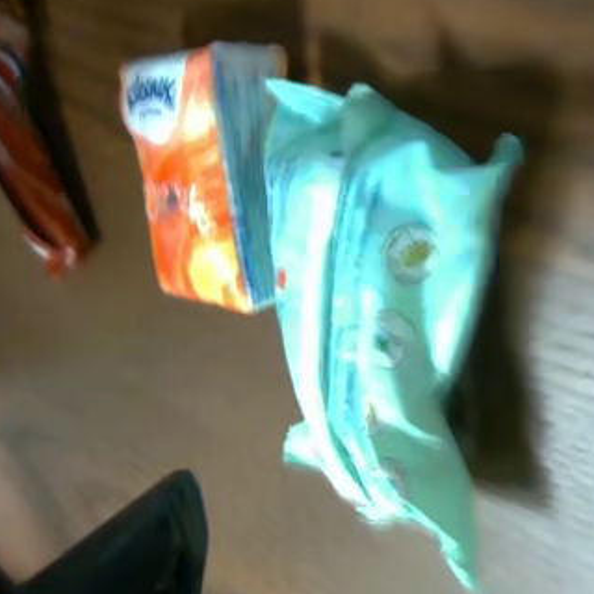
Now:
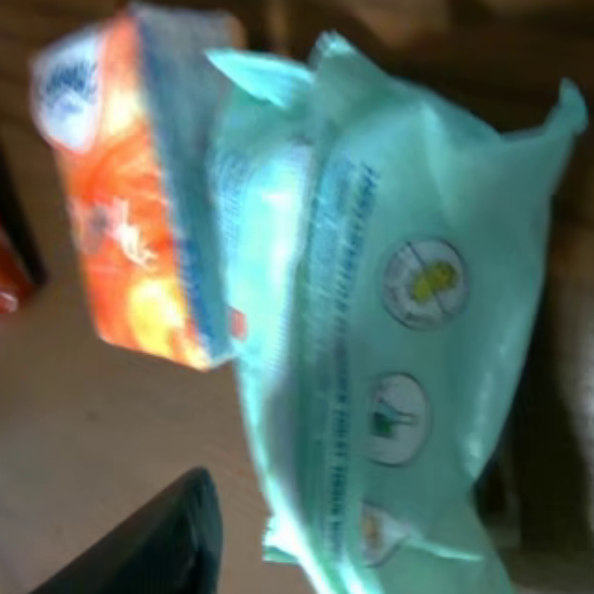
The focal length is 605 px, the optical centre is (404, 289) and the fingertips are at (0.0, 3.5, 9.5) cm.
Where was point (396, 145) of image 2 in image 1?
[399, 162]
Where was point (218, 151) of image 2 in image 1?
[266, 151]
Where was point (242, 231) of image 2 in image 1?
[287, 213]
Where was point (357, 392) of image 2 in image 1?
[365, 322]
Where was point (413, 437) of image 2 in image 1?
[401, 352]
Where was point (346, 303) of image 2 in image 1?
[361, 265]
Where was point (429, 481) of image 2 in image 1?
[411, 383]
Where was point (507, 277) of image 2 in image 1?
[469, 254]
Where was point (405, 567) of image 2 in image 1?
[391, 441]
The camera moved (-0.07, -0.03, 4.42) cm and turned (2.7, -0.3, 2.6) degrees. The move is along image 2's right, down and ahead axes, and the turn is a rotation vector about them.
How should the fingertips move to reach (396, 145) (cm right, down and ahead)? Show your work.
Same point in image 1: (399, 162)
Lens distortion: small
Without the rotation = (399, 162) rotated by (-2.7, 0.3, -2.6) degrees = (397, 192)
Parallax in y = 192 - 145 = 47 px
Pixels from centre = 192 - 289 = -97 px
Depth = (focal length * move down - pixels from centre * move ahead) / parallax = (605 * (-0.03) - (-97) * 4.42) / 47 = (-18.15 - (-428.74)) / 47 = 410.59 / 47 = 8.7 cm
Right of the camera = (x - centre x) * depth / focal length = (396 - 404) * 8.7 / 605 = -0.1 cm
Down from the camera = (y - centre y) * depth / focal length = (145 - 289) * 8.7 / 605 = -2.1 cm
Offset = (right, down, depth) - fingertips = (-0.1, -2.1, 8.7) - (0.0, 3.5, 9.5) = (-0.1, -5.6, -0.8) cm
Would closing now pinch that exact spot? no
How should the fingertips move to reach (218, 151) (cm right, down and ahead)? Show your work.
Same point in image 1: (266, 151)
Lens distortion: small
Without the rotation = (266, 151) rotated by (-2.7, 0.3, -2.6) degrees = (265, 187)
Parallax in x = 265 - 218 = 47 px
Pixels from centre = 265 - 404 = -139 px
Depth = (focal length * move right - pixels from centre * move ahead) / parallax = (605 * (-0.07) - (-139) * 4.42) / 47 = (-42.35 - (-614.38)) / 47 = 572.03 / 47 = 12.2 cm
Right of the camera = (x - centre x) * depth / focal length = (218 - 404) * 12.2 / 605 = -3.8 cm
Down from the camera = (y - centre y) * depth / focal length = (151 - 289) * 12.2 / 605 = -2.8 cm
Offset = (right, down, depth) - fingertips = (-3.8, -2.8, 12.2) - (0.0, 3.5, 9.5) = (-3.8, -6.3, 2.7) cm
Would closing now pinch that exact spot? no
